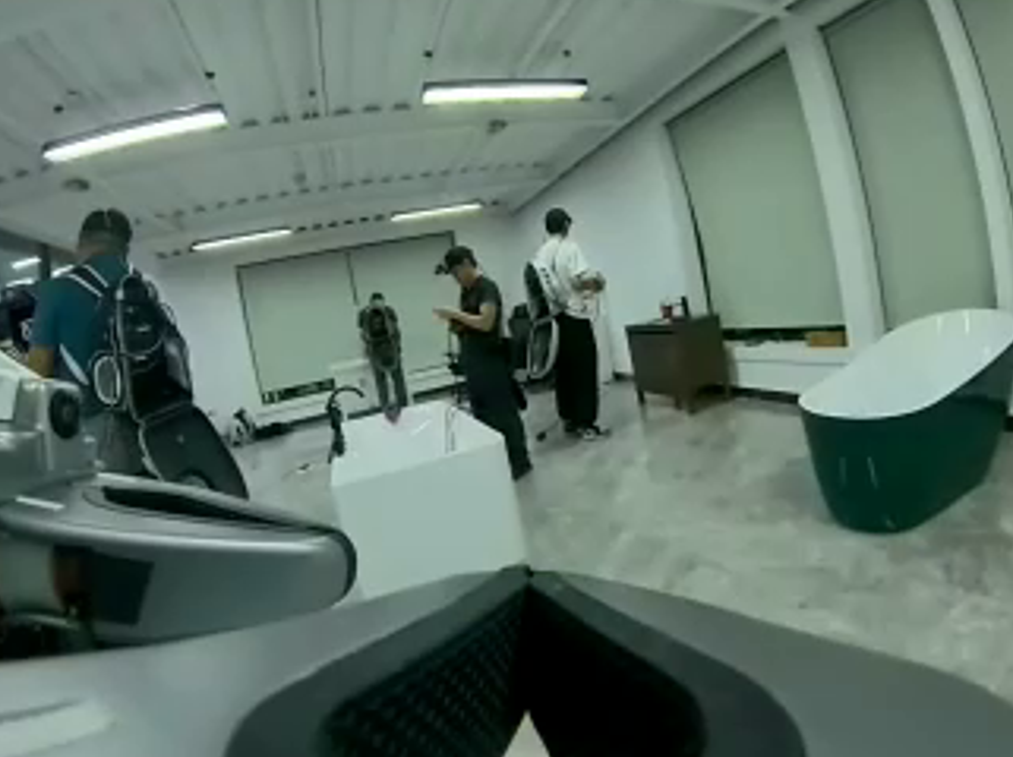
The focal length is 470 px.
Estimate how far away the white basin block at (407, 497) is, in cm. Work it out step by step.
True span ≈ 71.3 cm
Edges: (334, 515), (506, 474)
Span in pixels = √((506 - 334)² + (515 - 474)²) = 177 px
Depth = focal length · true span / span in pixels = 470 · 71.3 / 177 = 189.3 cm
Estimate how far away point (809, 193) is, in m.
2.98
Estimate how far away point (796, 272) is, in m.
3.24
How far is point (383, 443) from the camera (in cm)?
224.1
